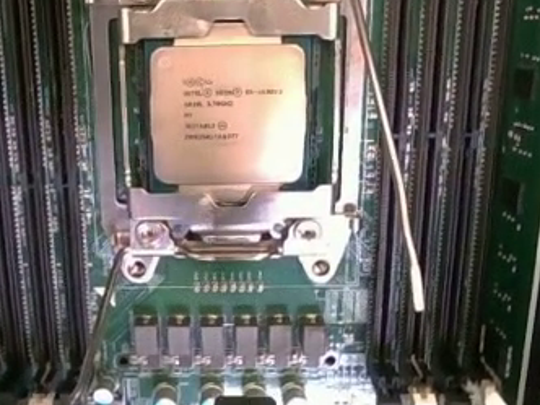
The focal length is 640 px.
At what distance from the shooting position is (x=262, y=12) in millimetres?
173

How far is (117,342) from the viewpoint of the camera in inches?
7.90

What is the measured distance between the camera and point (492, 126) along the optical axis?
188 millimetres

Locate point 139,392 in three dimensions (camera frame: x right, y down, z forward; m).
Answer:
(-0.043, 0.063, 0.206)

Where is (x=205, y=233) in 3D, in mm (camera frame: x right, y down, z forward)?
(-19, 9, 188)

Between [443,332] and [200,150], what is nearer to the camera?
[200,150]

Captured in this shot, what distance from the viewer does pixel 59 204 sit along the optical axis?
0.19m

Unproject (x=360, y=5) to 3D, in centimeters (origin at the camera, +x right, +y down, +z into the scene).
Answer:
(2.3, -5.1, 17.1)

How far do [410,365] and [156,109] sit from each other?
11.0 centimetres

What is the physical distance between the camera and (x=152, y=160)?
183mm

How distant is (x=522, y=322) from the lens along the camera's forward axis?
177 mm

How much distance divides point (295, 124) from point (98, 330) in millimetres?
88

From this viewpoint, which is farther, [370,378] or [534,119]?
[370,378]

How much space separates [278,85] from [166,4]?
37mm

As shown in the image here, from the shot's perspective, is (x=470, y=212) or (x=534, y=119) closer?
(x=534, y=119)

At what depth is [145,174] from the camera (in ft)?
0.60

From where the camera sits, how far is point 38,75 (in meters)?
0.18

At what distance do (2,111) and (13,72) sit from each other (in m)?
0.01

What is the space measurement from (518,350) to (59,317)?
0.13 metres

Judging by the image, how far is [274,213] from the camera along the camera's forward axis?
18.7 cm

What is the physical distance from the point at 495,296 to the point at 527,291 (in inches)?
0.81
